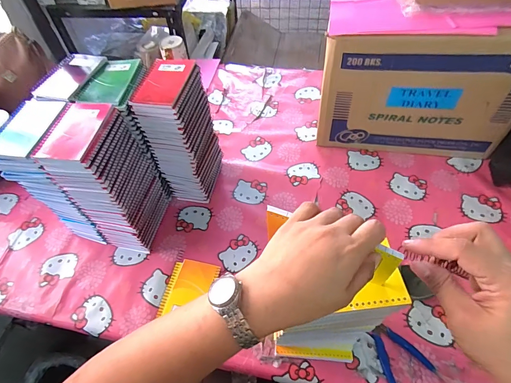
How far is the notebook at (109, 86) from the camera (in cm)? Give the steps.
Opposite edges: (72, 99), (145, 67)
Actual size ~ 15.0 cm
Apparent size = sqrt((145 - 72)**2 + (99 - 67)**2) = 80 px
Focal length ~ 310 px
Depth = focal length * actual size / apparent size = 310 * 15.0 / 80 = 58.1 cm
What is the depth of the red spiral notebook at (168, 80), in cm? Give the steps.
Opposite edges: (130, 101), (194, 60)
Actual size ~ 14.1 cm
Apparent size = sqrt((194 - 130)**2 + (101 - 60)**2) = 76 px
Depth = focal length * actual size / apparent size = 310 * 14.1 / 76 = 57.5 cm
